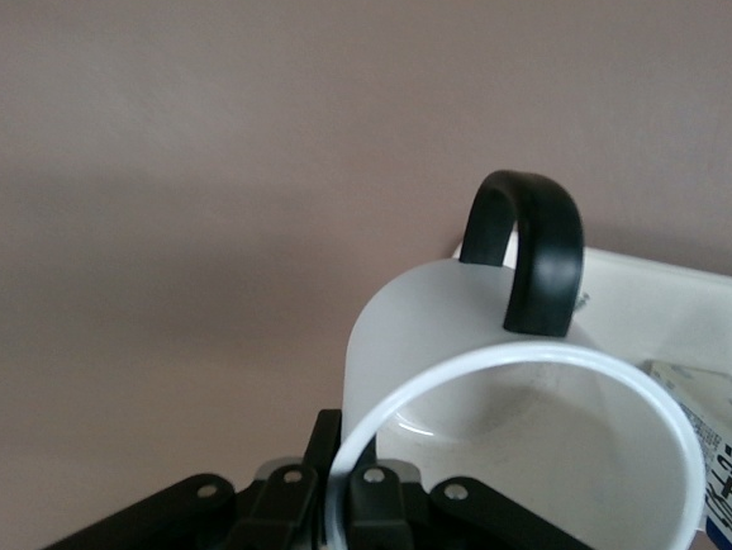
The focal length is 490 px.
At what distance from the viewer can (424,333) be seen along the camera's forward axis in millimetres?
129

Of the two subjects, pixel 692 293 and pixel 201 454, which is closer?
pixel 692 293

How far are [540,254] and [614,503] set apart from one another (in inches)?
3.59

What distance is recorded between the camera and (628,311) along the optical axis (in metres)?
0.386

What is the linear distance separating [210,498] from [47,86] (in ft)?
1.270

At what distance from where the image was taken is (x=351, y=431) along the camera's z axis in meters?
0.120

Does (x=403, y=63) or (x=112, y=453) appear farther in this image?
(x=112, y=453)

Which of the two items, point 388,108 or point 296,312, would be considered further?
point 296,312

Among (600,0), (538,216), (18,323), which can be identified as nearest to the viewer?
(538,216)

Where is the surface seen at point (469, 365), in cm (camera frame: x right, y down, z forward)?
(2.3, 2.0, 11.0)

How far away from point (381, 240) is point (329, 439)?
0.843ft

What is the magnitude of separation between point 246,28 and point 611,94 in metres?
0.274

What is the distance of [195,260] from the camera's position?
0.397 metres

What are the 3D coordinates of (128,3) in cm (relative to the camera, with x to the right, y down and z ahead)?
(-17.4, -19.9, 35.8)

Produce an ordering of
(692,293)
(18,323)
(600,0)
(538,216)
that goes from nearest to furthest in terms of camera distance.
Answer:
(538,216) < (600,0) < (692,293) < (18,323)

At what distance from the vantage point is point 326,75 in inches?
14.28

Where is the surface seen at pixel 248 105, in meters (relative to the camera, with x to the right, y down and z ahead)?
(-0.088, -0.128, 0.370)

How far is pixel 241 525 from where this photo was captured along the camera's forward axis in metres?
0.094

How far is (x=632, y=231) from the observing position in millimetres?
377

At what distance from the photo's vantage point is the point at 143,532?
97mm

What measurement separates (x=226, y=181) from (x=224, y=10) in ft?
0.405

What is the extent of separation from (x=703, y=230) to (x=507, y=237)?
0.984 feet

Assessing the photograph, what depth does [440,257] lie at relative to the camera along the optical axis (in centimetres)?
38.7
